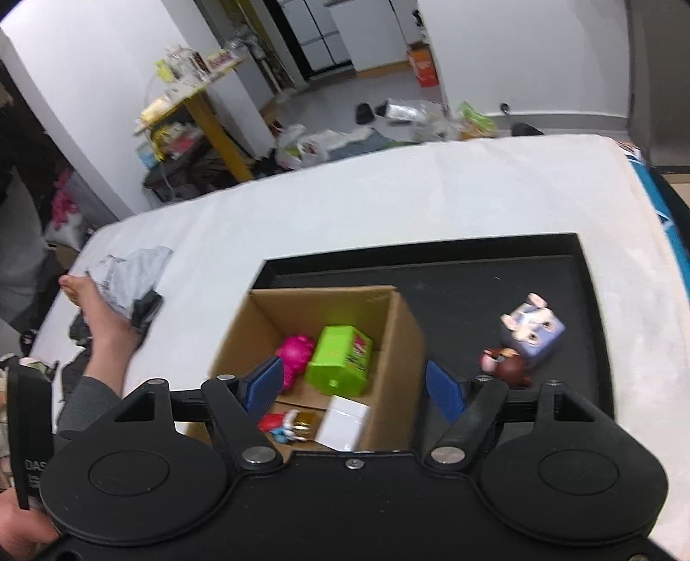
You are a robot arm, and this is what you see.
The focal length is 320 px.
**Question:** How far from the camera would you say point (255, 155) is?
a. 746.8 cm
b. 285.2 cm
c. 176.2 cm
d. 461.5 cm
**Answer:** c

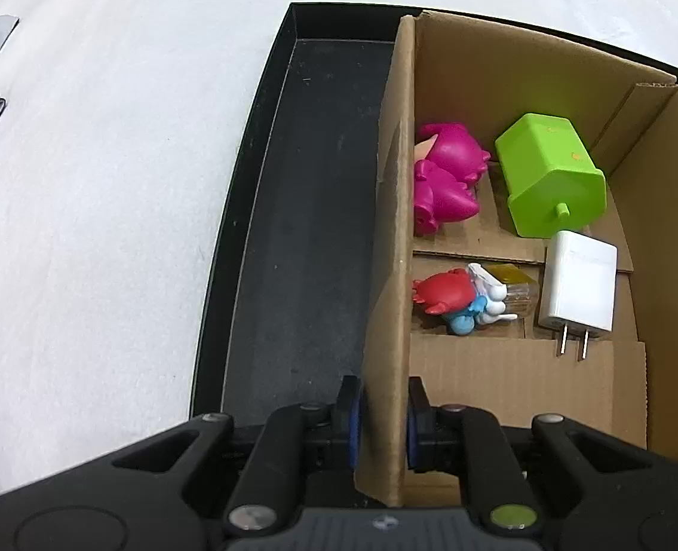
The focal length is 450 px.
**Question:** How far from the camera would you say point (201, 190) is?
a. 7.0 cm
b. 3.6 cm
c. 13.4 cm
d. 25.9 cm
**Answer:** d

